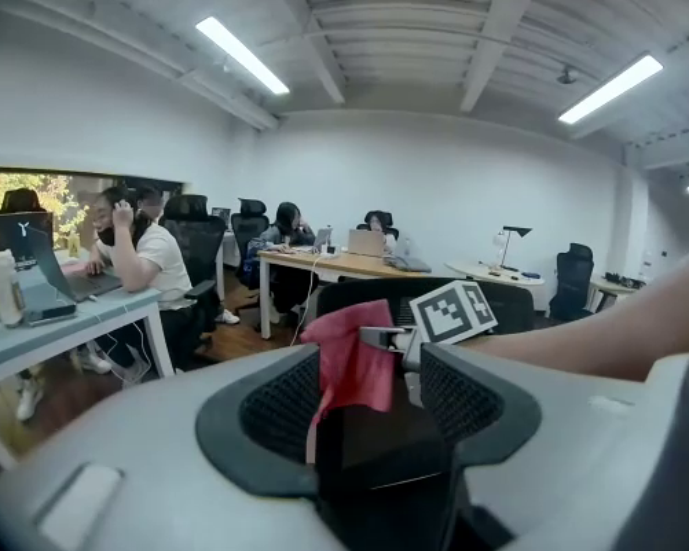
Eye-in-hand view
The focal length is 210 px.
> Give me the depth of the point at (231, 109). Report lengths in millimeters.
2059 millimeters
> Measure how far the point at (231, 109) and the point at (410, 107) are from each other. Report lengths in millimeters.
2337 millimeters
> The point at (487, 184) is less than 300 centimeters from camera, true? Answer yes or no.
yes
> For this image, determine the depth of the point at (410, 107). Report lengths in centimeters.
201.2 centimeters
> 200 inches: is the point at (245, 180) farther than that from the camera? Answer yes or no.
no
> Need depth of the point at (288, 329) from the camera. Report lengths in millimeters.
1885 millimeters
